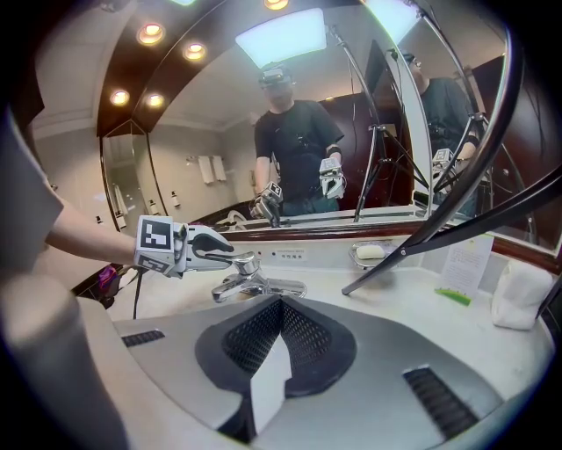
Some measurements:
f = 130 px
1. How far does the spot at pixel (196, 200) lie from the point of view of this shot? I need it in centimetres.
146.7 cm
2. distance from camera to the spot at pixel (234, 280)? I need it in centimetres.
28.3 cm
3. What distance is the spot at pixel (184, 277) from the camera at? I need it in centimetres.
47.6 cm
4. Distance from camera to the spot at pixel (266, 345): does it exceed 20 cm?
no
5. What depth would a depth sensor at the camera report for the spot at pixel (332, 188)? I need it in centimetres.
54.4 cm
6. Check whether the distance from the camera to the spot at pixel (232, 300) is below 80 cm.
yes
